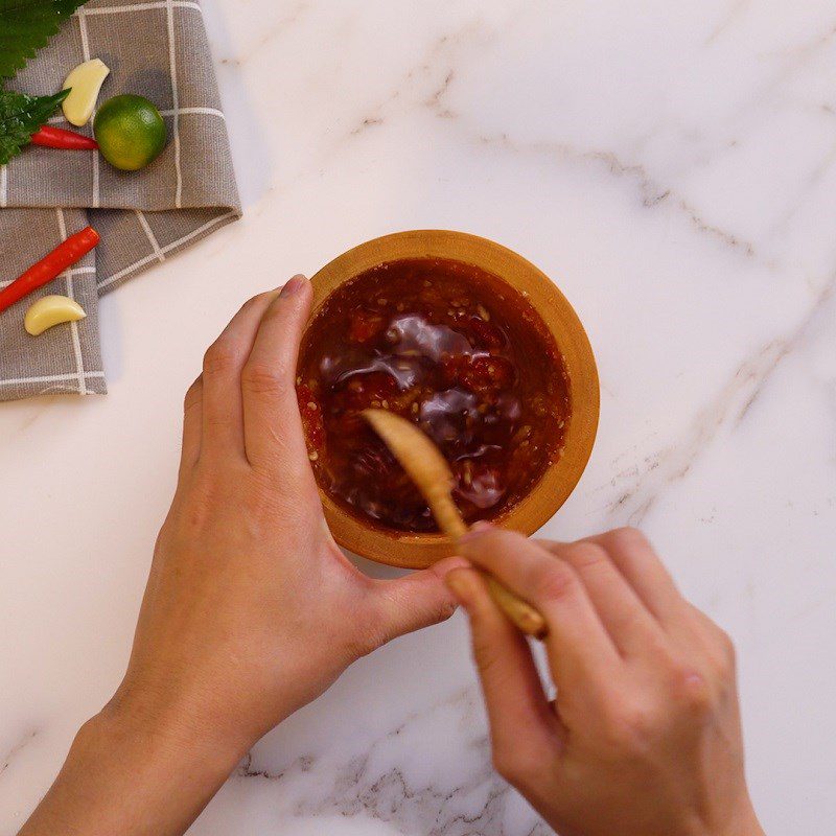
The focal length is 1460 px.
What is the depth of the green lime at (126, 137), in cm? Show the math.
Edge pixels: (130, 93), (130, 172)
Real size: about 3.4 cm
Size in the image = 172 - 93 = 79 px
Depth = focal length * real size / size in the image = 1460 * 3.4 / 79 = 62.8 cm
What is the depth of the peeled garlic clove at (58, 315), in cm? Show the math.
Edge pixels: (24, 326), (81, 306)
Real size: about 2.6 cm
Size in the image = sqrt((81 - 24)^2 + (326 - 306)^2) = 60 px
Depth = focal length * real size / size in the image = 1460 * 2.6 / 60 = 63.3 cm
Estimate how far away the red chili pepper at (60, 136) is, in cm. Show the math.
Edge pixels: (31, 135), (98, 148)
Real size: about 3.0 cm
Size in the image = sqrt((98 - 31)^2 + (148 - 135)^2) = 68 px
Depth = focal length * real size / size in the image = 1460 * 3.0 / 68 = 64.4 cm
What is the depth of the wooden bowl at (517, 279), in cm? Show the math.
Edge pixels: (424, 229), (424, 568)
Real size: about 13.4 cm
Size in the image = 568 - 229 = 339 px
Depth = focal length * real size / size in the image = 1460 * 13.4 / 339 = 57.7 cm
